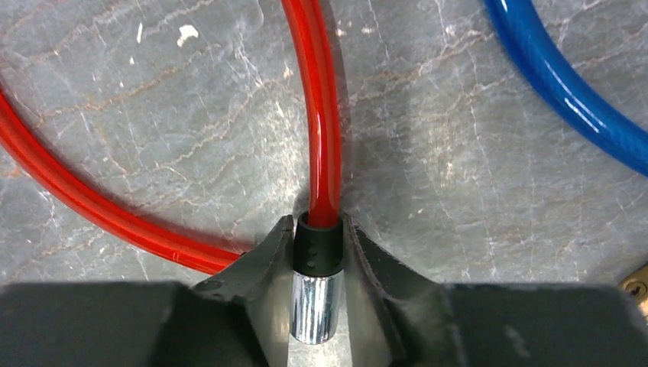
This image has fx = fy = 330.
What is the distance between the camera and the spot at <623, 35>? 111 millimeters
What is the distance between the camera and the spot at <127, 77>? 150 millimeters
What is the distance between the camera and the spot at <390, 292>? 66 millimeters
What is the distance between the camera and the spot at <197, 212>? 168 millimeters
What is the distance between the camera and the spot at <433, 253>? 152 millimeters
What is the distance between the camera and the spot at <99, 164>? 169 millimeters
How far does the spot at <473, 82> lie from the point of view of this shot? 125 millimeters
